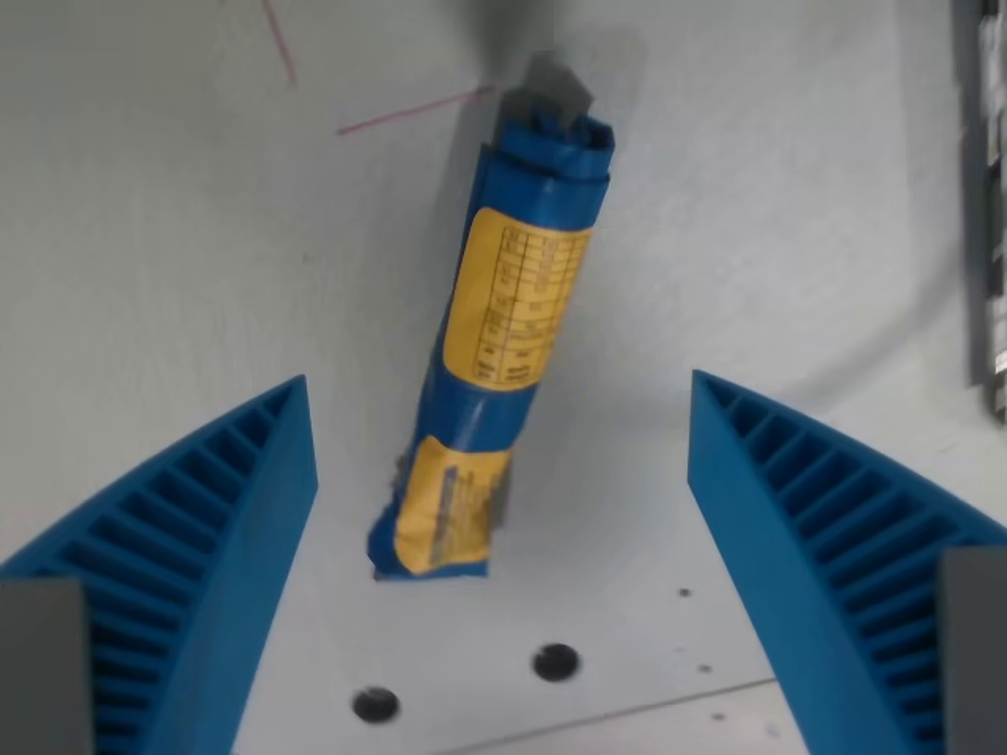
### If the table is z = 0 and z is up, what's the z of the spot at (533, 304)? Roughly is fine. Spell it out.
Four centimetres

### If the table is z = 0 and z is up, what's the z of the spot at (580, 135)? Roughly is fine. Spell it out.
Three centimetres

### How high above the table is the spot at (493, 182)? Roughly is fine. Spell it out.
Three centimetres

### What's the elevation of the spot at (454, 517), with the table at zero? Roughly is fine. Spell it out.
Three centimetres

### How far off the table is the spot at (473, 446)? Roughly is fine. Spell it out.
Four centimetres

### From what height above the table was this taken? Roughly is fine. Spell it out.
Twenty-seven centimetres

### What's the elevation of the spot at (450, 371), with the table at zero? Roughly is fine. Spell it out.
Three centimetres

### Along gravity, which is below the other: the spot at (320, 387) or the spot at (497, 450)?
The spot at (320, 387)

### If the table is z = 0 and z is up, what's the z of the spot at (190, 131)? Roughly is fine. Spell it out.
Zero centimetres

